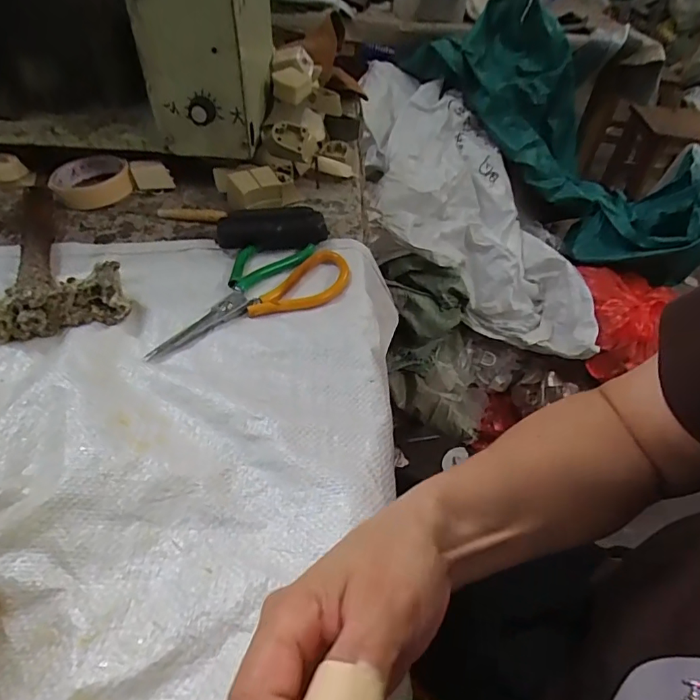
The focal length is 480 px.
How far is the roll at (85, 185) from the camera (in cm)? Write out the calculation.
Endpoints: (48, 187), (129, 169)
Actual size ≈ 9.4 cm
Size in pixels = sqrt((129 - 48)^2 + (187 - 169)^2) = 83 px
Distance from the camera = focal length * actual size / size in pixels = 480 * 9.4 / 83 = 54.4 cm
